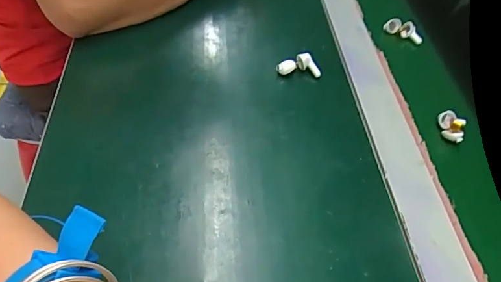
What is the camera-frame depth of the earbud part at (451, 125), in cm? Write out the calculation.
Edge pixels: (452, 110), (452, 143)
True size across the view ≈ 3.2 cm
Size in the image = 143 - 110 = 33 px
Focal length ≈ 390 px
Depth = focal length · true size / size in the image = 390 · 3.2 / 33 = 37.8 cm
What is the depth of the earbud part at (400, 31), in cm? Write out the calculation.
Edge pixels: (383, 25), (422, 41)
True size across the view ≈ 5.3 cm
Size in the image = √((422 - 383)² + (41 - 25)²) = 42 px
Depth = focal length · true size / size in the image = 390 · 5.3 / 42 = 49.2 cm
